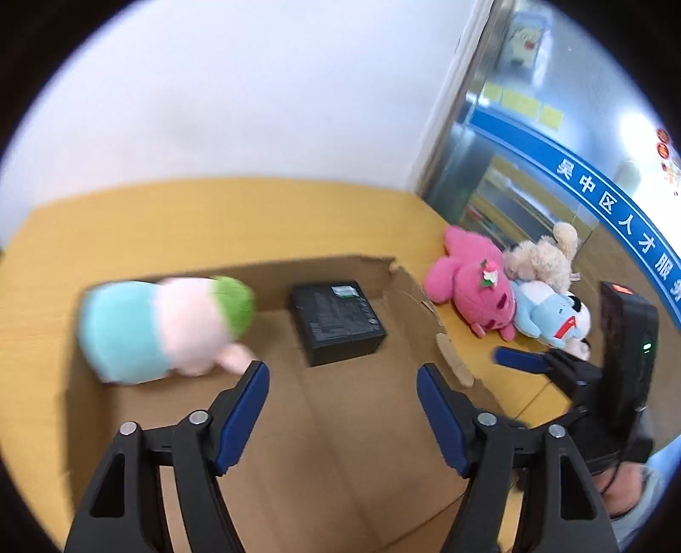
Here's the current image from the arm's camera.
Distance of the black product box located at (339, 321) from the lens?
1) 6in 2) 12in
2
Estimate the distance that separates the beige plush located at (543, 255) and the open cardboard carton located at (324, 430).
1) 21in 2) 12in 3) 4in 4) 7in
1
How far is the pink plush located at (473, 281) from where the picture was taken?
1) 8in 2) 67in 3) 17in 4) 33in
3
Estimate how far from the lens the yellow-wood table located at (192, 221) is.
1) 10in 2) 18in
2
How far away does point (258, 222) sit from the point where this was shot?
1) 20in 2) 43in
1
